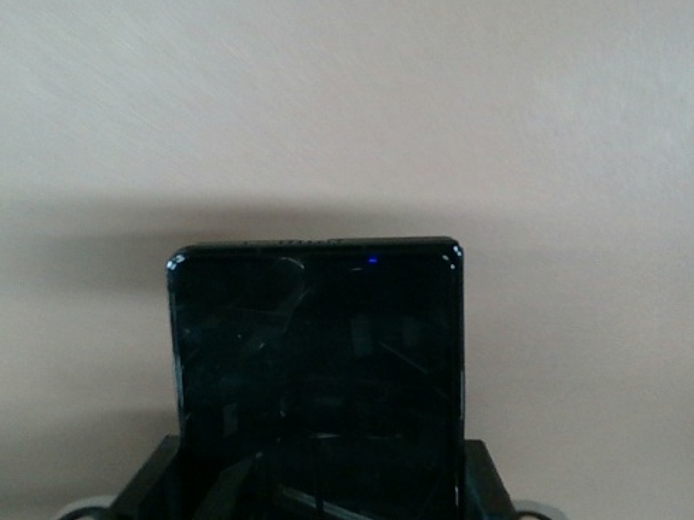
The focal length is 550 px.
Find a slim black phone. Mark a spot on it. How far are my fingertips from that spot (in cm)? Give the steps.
Where the fingertips would meet: at (323, 460), depth ≈ 16.4 cm
Slim black phone: at (320, 355), depth ≈ 12.9 cm
Ahead = object depth - fingertip depth = 12.9 - 16.4 = -3.5 cm
Right of the fingertips ≈ 0.1 cm
Down from the fingertips ≈ -3.8 cm
Distance = √(ahead² + right² + down²) = √((-3.5)² + 0.1² + (-3.8)²) = 5.2 cm
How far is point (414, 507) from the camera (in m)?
0.133
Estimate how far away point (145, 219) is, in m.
0.174
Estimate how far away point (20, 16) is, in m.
0.155
